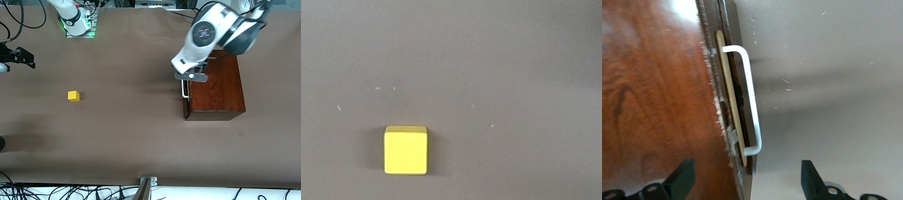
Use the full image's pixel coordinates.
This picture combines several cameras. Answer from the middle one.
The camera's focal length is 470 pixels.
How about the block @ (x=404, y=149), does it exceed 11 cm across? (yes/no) No
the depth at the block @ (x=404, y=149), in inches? Somewhere near 21.5 in.
